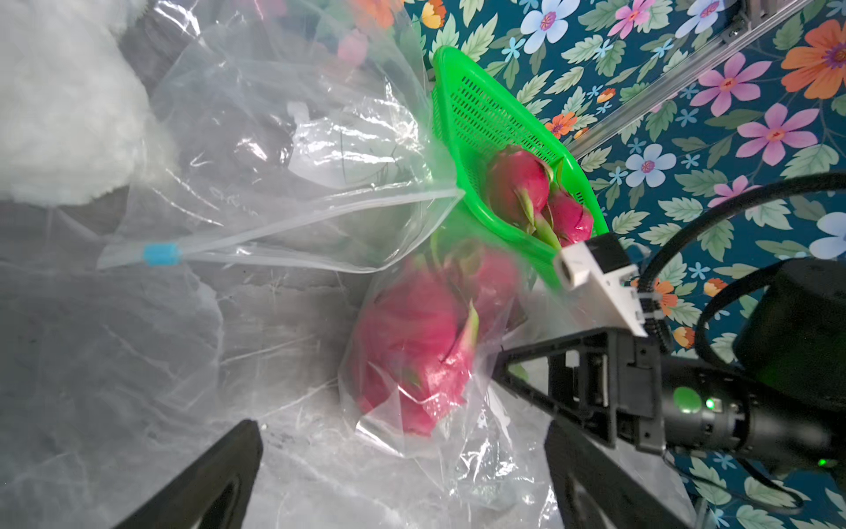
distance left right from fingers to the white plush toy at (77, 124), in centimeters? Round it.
15 cm left
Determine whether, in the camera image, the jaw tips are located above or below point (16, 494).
Above
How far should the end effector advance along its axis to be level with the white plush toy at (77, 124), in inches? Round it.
Approx. 3 in
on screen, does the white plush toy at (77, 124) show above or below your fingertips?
Above
